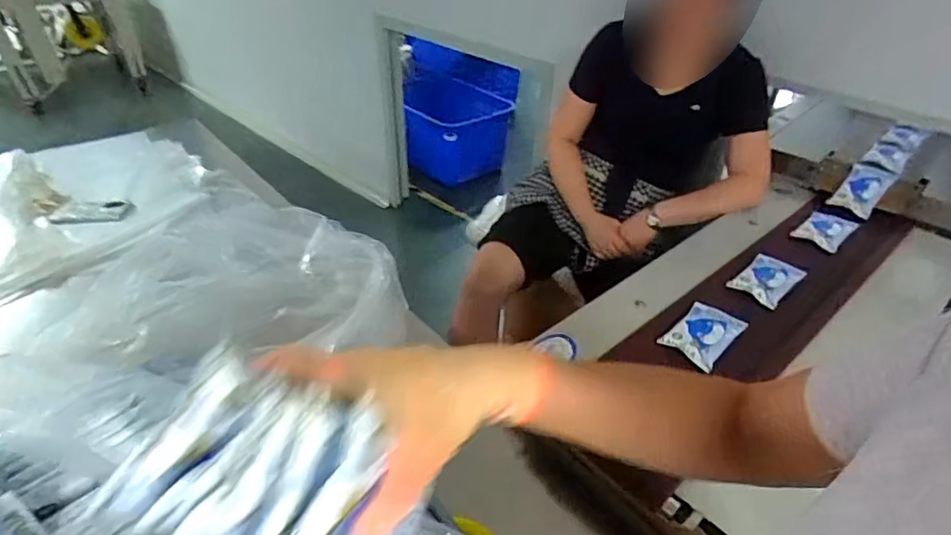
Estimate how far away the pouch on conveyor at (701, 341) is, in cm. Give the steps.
Edges: (735, 317), (695, 366)
Actual span ≈ 10.1 cm
Span in pixels = √((735 - 695)² + (366 - 317)²) = 63 px
Focal length ≈ 540 px
Distance from the camera = focal length · actual span / span in pixels = 540 · 10.1 / 63 = 86.6 cm
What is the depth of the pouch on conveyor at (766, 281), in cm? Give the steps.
Edges: (725, 285), (806, 273)
Actual span ≈ 14.5 cm
Span in pixels = √((806 - 725)² + (285 - 273)²) = 82 px
Distance from the camera = focal length · actual span / span in pixels = 540 · 14.5 / 82 = 95.5 cm
